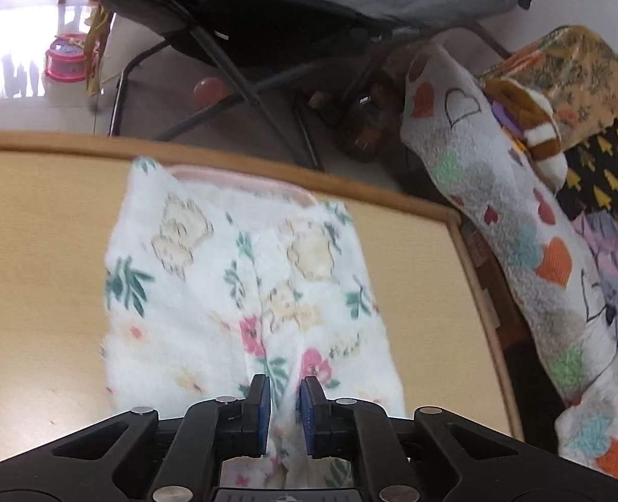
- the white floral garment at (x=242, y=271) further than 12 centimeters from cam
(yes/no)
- Yes.
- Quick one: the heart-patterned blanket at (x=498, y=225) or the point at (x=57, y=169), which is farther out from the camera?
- The heart-patterned blanket at (x=498, y=225).
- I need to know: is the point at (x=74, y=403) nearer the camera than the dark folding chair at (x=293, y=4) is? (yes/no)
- Yes.
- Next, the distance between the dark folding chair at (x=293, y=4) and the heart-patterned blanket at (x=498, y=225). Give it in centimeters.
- 64.0 centimeters.
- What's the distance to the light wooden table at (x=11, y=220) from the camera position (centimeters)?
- 17.9 centimeters.
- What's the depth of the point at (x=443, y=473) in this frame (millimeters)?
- 68 millimeters.
